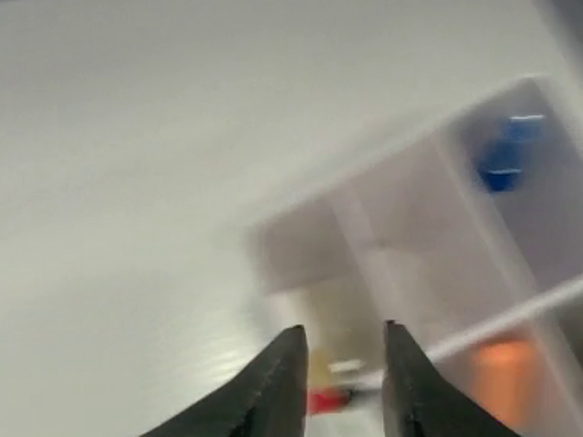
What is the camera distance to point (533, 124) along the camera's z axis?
27.7cm

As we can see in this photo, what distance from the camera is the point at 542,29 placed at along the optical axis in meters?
0.461

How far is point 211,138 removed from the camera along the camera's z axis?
41.8 cm

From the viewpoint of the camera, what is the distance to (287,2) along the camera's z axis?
46.9 cm

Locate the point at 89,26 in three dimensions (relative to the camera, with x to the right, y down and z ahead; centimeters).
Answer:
(-13.8, -13.2, 45.8)

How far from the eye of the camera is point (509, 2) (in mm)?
472

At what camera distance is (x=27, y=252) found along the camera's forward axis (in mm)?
384

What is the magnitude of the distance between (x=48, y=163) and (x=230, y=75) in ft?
0.427

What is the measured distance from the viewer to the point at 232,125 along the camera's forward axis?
42.3cm

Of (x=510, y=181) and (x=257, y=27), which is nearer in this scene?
(x=510, y=181)

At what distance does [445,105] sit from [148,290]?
0.231 metres

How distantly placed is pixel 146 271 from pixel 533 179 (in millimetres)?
224

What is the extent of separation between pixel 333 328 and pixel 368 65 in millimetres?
197

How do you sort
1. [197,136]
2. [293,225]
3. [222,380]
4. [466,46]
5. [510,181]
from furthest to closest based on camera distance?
[466,46], [197,136], [222,380], [293,225], [510,181]

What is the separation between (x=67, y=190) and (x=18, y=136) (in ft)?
0.171

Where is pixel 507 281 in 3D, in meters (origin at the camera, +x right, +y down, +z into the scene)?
(0.091, 0.026, 0.255)

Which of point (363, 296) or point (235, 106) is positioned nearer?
point (363, 296)

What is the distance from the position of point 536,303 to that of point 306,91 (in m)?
0.243

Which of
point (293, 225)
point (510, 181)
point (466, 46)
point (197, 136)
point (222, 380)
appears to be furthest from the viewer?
point (466, 46)

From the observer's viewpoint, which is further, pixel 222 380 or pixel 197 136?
pixel 197 136

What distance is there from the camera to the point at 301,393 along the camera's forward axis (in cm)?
14.0

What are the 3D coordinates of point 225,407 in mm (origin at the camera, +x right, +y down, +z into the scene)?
(-10, 29, 95)

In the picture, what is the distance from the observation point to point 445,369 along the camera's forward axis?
0.263 meters
